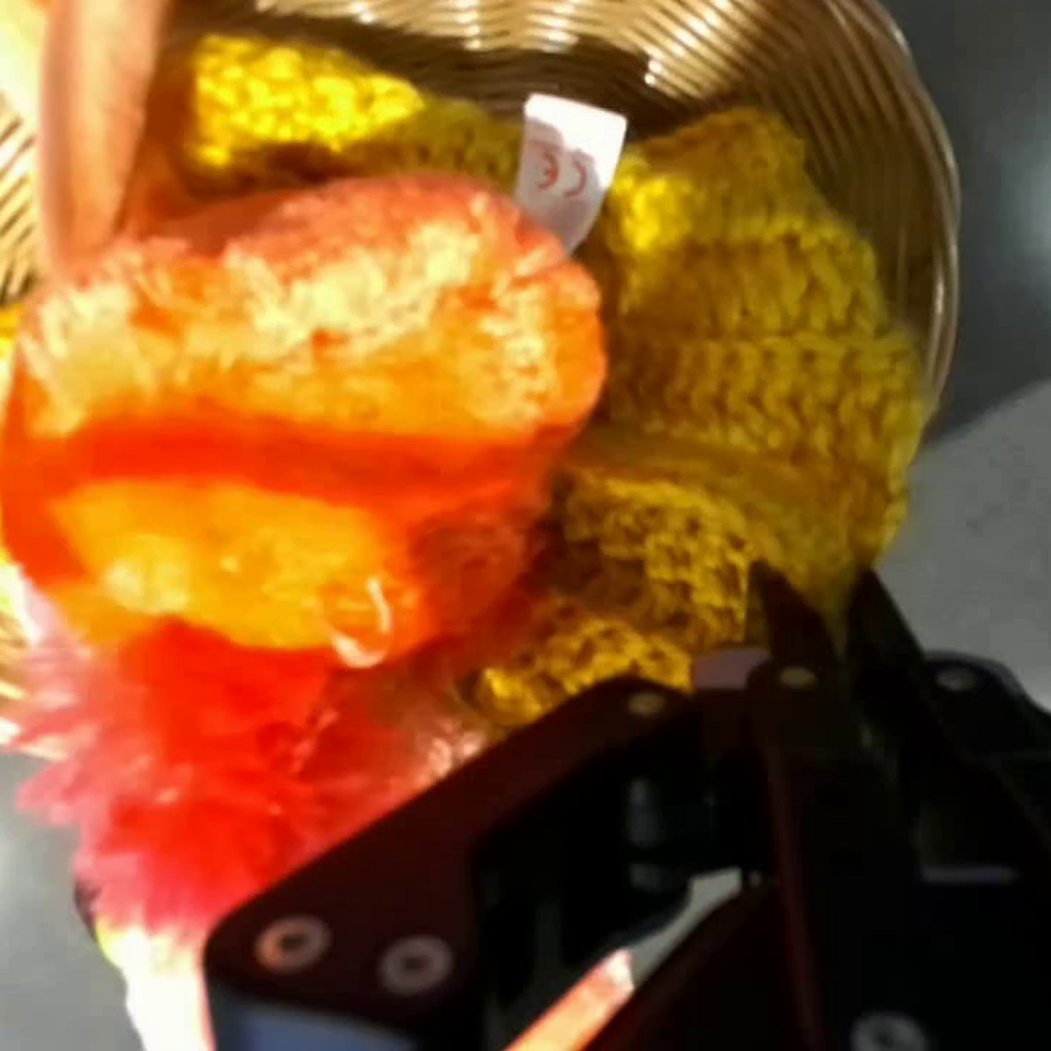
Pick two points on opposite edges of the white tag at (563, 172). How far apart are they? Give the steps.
Real span ≈ 1.6 cm
Opposite edges: (518, 159), (608, 186)
Span in pixels = sqrt((608 - 518)^2 + (186 - 159)^2) = 94 px
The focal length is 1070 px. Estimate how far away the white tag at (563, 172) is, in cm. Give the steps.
Distance from the camera = focal length * real span / span in pixels = 1070 * 1.6 / 94 = 18.2 cm
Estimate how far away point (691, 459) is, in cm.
17.4
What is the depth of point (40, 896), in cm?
29.7
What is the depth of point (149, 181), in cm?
18.0
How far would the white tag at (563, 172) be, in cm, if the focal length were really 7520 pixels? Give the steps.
Distance from the camera = focal length * real span / span in pixels = 7520 * 1.6 / 94 = 128.0 cm
